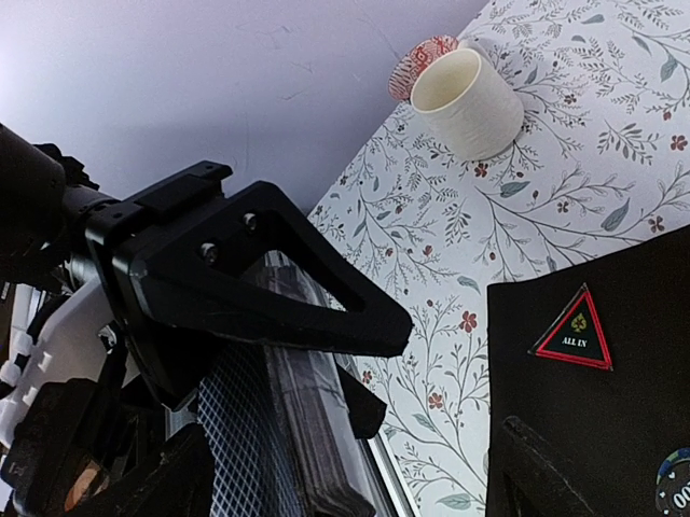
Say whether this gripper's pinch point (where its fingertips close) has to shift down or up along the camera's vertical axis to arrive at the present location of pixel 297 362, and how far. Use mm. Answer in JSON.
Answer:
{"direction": "up", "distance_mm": 24}

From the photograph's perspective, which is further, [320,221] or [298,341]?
[320,221]

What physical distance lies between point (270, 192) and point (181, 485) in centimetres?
10.0

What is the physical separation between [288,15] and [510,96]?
352mm

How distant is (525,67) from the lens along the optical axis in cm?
36.6

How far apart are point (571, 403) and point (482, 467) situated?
0.289ft

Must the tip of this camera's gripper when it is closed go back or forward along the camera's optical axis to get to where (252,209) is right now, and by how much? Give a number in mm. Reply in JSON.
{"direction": "forward", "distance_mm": 29}

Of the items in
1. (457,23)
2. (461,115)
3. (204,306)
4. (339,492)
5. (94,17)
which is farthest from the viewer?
(457,23)

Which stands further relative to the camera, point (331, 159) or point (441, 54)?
point (331, 159)

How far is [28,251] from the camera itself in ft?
0.392

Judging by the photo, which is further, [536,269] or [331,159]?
[331,159]

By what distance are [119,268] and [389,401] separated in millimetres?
307

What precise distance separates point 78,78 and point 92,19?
94 mm

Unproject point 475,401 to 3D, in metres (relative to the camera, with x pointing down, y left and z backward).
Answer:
(0.121, -0.107, -0.278)

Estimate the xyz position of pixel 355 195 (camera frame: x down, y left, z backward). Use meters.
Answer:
(-0.088, -0.012, -0.529)

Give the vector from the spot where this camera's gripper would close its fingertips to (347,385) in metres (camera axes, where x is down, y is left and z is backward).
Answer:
(-0.006, 0.001, -0.035)

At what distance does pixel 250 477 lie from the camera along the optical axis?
0.099 m

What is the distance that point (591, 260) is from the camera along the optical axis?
0.808 ft

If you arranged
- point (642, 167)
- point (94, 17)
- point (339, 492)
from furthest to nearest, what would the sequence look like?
point (94, 17) → point (642, 167) → point (339, 492)

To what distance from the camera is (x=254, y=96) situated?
0.533 meters

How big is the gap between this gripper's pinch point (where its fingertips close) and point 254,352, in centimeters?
5.0

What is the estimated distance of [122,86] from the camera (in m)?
0.453

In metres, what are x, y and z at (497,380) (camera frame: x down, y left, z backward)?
(0.097, -0.117, -0.260)

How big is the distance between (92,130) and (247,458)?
0.597m

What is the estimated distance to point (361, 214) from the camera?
49.9 centimetres

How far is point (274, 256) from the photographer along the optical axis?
0.442ft

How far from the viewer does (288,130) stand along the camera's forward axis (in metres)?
0.583
